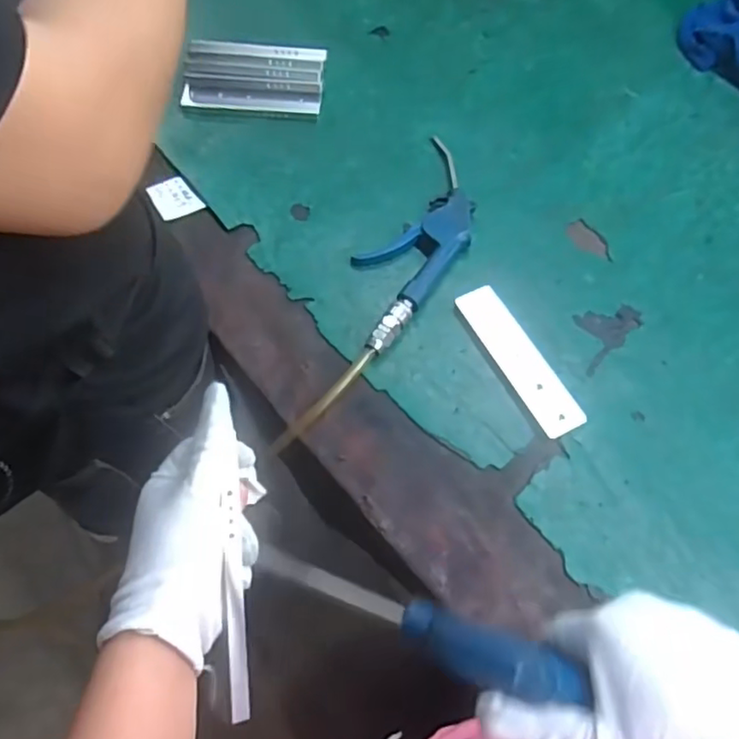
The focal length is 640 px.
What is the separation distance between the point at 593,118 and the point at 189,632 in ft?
2.16

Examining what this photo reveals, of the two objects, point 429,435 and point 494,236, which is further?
point 494,236

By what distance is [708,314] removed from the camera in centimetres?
60.2

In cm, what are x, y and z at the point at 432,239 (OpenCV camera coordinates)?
(6.1, -12.6, 61.6)

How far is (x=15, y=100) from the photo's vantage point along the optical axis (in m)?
0.24

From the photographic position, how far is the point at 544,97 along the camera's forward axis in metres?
0.73

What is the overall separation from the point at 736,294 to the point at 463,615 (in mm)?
402

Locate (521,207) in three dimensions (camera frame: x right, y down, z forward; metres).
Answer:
(0.154, -0.164, 0.649)

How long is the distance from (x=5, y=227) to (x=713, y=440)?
542mm

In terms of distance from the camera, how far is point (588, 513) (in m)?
0.52

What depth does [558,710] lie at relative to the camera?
248mm

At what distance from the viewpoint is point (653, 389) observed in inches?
22.26

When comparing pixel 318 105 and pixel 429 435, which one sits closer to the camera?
pixel 429 435

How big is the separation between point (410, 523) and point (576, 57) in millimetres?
592

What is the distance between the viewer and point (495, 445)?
54.3cm

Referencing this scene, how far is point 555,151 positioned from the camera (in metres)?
0.69

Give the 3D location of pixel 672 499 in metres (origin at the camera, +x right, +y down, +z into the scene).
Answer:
(0.248, 0.106, 0.522)

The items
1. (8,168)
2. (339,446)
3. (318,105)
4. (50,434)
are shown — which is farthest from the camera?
(318,105)

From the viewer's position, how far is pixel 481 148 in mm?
691

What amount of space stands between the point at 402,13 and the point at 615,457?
0.59 meters

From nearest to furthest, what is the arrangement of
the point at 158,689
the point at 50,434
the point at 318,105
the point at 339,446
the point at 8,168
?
the point at 8,168 < the point at 158,689 < the point at 50,434 < the point at 339,446 < the point at 318,105

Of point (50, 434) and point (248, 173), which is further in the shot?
point (248, 173)

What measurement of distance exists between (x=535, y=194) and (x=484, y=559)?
37.5cm
